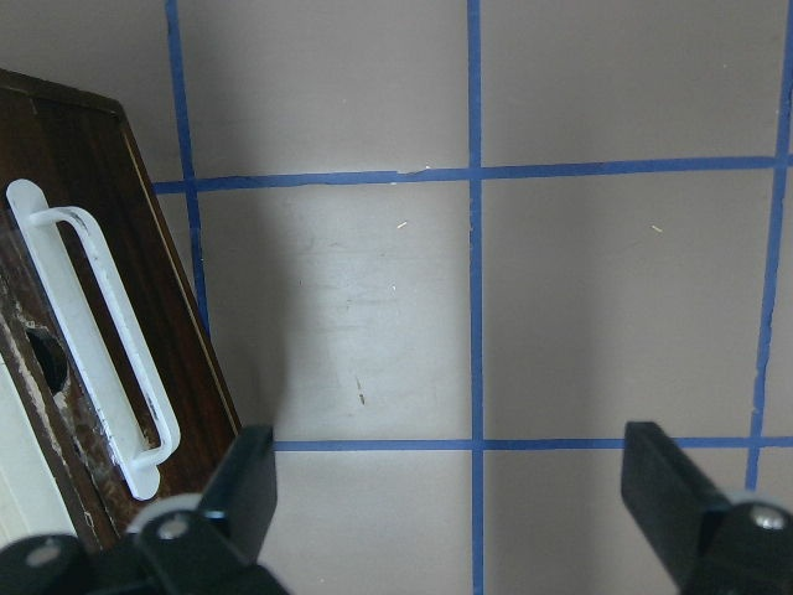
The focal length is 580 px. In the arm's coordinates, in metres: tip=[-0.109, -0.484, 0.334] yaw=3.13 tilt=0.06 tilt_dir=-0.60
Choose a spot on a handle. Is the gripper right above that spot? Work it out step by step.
Handle: at (37, 220)
Going straight down, the gripper lands at: (447, 274)
Offset right in the image ≈ -0.227 m
Offset up in the image ≈ 0.055 m
Image right, in the arm's axes = (cos(yaw), sin(yaw)) = (cos(3.13), sin(3.13)) = (-1.000, 0.012)
Image up, in the arm's axes = (-sin(yaw), cos(yaw)) = (-0.012, -1.000)
Move = offset right × image right + offset up × image up = -0.227 × (-1.000, 0.012) + 0.055 × (-0.012, -1.000) = (0.226, -0.058) m
New position = tip + move = (-0.109, -0.484) + (0.226, -0.058) = (0.117, -0.542) m
Length of the move = √(0.226² + (-0.058)²) = 0.233 m
Lined up (within 0.02 m)? 0.233 ≥ 0.02, so no
